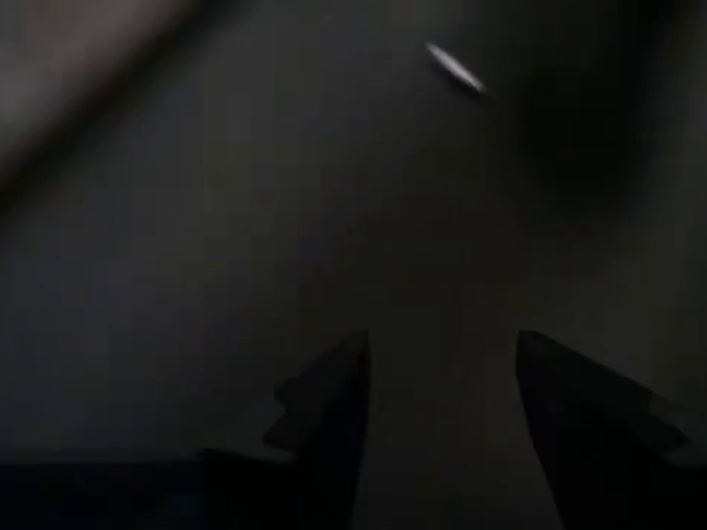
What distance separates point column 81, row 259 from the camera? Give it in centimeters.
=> ~34.1 cm.
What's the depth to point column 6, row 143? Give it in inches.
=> ~15.9 in.
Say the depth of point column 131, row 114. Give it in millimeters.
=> ~406 mm.
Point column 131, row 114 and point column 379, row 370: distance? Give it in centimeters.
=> ~30.2 cm.
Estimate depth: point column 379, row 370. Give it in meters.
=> ~0.263 m.
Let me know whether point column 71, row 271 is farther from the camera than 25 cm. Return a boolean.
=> True
